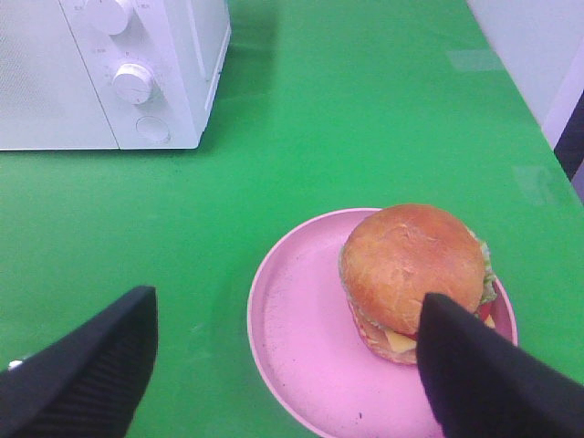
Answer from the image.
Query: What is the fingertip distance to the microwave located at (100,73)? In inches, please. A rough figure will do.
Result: approx 17 in
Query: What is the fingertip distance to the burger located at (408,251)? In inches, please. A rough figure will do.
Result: approx 8 in
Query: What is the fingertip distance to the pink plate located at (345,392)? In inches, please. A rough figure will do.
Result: approx 10 in
